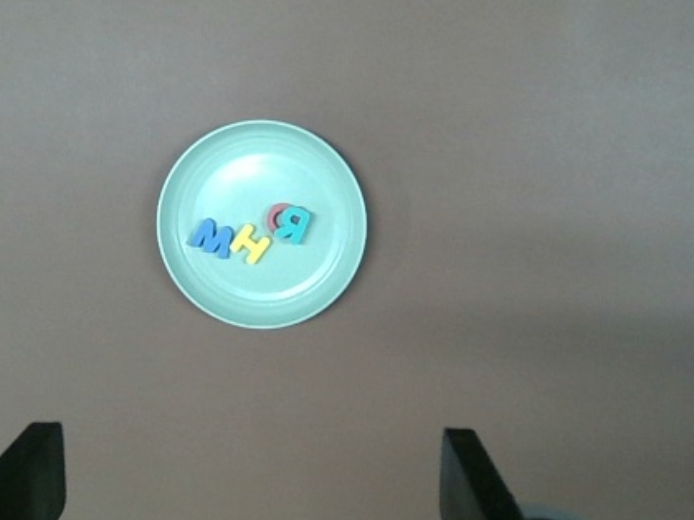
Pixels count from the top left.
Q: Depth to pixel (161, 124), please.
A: 60.7 centimeters
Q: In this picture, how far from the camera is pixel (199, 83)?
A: 60.1 centimeters
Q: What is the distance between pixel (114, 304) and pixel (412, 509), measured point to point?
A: 36.9 centimeters
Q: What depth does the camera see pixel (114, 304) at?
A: 63.4 centimeters
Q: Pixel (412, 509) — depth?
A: 68.1 centimeters
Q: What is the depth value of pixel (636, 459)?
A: 68.1 centimeters
